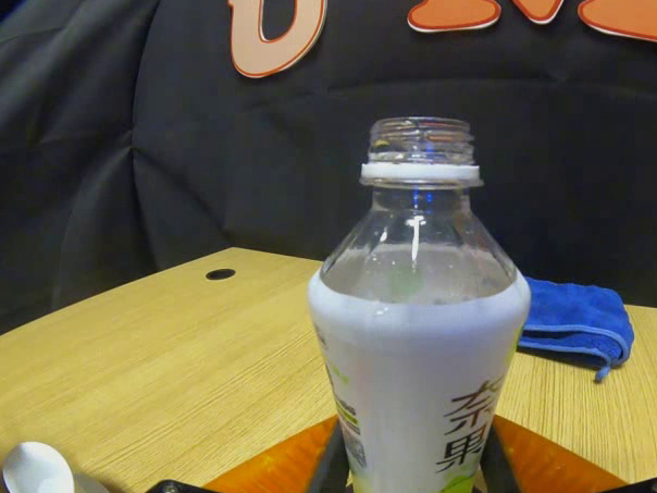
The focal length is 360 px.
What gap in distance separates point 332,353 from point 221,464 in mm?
204

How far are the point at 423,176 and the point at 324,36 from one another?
0.527m

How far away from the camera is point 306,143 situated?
546mm

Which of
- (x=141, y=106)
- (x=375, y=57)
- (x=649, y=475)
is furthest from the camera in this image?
(x=141, y=106)

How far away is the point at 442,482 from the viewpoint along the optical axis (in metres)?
0.081

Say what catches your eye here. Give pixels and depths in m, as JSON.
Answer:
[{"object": "wooden counter", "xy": [170, 381], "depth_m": 0.303}]

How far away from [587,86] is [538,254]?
0.236 metres

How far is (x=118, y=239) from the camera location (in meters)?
0.817

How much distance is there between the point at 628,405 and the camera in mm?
171

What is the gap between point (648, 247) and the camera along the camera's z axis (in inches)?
10.56

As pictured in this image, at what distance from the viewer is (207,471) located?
0.188 m

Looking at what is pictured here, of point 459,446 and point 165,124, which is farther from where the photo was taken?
point 165,124

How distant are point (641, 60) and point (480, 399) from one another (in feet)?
1.325

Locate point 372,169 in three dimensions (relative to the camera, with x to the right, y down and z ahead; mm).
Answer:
(9, -19, 76)

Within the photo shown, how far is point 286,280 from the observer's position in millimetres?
553

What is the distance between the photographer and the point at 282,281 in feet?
1.803

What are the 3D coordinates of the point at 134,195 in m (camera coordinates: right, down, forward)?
(-0.548, -0.165, 0.855)

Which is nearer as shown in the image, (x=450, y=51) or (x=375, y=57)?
(x=450, y=51)
